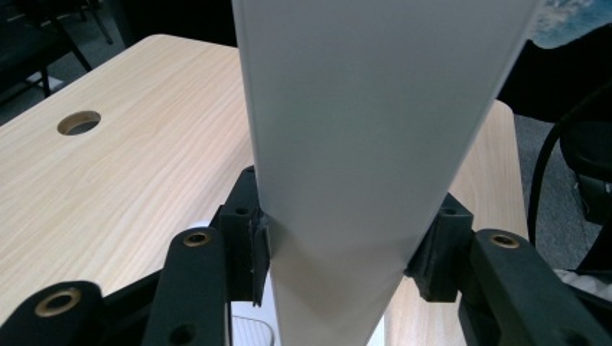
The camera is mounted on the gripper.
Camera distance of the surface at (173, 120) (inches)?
15.6 in
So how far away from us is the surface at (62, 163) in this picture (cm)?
34.5 cm
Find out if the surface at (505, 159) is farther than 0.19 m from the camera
yes
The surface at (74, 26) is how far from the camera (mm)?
1951 mm
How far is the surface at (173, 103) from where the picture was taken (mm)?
422 mm
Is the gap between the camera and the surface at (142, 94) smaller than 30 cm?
no
